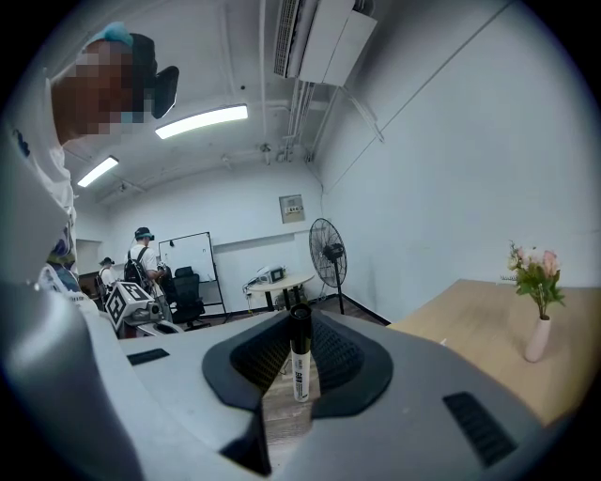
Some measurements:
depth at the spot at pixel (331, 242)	156 centimetres.
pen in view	Y.
